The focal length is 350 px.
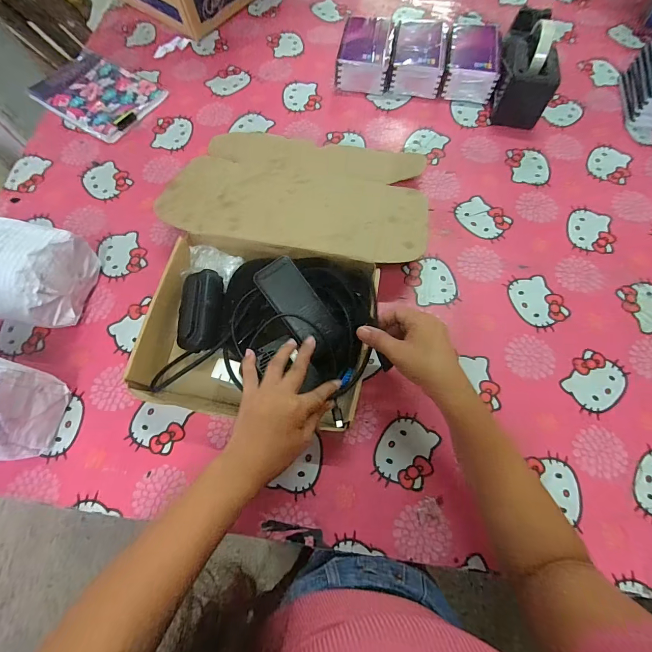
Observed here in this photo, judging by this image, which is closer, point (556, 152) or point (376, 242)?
point (376, 242)

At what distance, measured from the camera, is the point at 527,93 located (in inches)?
21.97

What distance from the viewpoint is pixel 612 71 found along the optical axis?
2.164 ft

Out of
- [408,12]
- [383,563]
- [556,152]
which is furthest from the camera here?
[408,12]

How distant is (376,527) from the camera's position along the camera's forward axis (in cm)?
41.1

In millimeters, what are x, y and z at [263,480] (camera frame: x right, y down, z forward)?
(-56, 139, 317)

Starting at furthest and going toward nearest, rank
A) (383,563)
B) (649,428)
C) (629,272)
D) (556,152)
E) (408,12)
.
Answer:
(408,12)
(556,152)
(629,272)
(649,428)
(383,563)

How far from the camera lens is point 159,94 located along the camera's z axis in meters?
0.656

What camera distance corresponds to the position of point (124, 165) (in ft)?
1.998

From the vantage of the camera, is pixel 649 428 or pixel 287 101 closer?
pixel 649 428

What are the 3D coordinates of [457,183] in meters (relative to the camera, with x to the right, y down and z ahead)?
(0.223, -0.240, 0.576)

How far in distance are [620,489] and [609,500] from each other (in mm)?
19

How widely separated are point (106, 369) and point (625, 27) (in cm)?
117.8

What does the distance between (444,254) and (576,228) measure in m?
0.224

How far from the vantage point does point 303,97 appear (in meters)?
0.652

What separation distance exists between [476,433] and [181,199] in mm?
493

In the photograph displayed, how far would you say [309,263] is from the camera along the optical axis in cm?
46.8

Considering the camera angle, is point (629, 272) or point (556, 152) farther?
point (556, 152)

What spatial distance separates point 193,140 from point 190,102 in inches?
3.52

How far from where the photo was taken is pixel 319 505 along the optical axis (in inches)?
16.61

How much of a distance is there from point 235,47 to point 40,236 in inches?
21.83

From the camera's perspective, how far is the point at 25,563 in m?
1.161

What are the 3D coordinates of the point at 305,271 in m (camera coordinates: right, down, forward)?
(-0.027, -0.074, 0.463)
